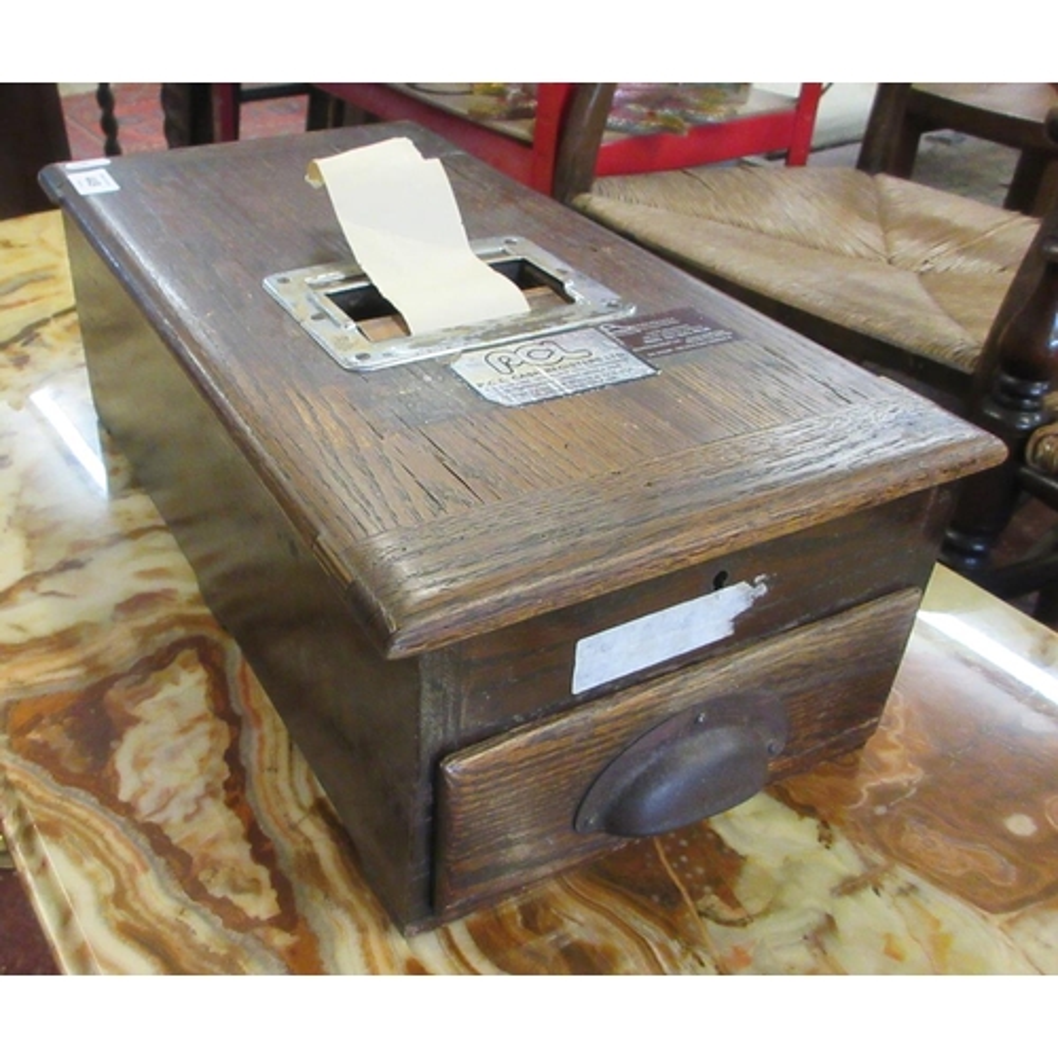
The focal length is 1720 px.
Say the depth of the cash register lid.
0.688 m.
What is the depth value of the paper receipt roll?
0.826 m.
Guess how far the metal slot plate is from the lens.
0.767 m.
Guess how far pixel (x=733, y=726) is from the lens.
0.727 m.
